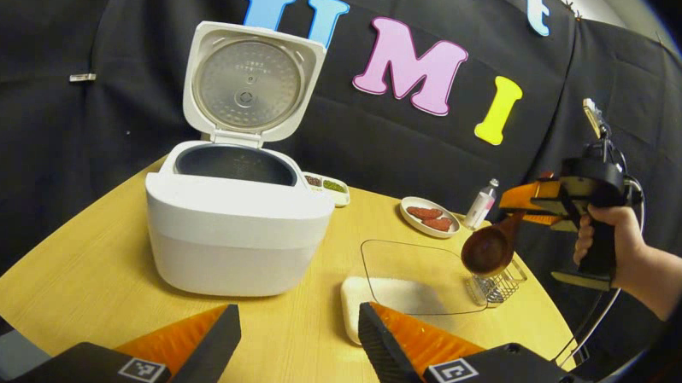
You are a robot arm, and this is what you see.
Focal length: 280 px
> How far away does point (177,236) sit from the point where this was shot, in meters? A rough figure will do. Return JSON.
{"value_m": 0.24}
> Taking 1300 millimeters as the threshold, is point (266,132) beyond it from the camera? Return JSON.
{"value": false}
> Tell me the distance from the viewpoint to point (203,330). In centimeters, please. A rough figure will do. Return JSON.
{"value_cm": 10}
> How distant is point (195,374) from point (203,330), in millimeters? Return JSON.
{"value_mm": 35}
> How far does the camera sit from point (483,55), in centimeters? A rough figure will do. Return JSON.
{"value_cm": 75}
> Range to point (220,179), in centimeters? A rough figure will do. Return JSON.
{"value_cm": 28}
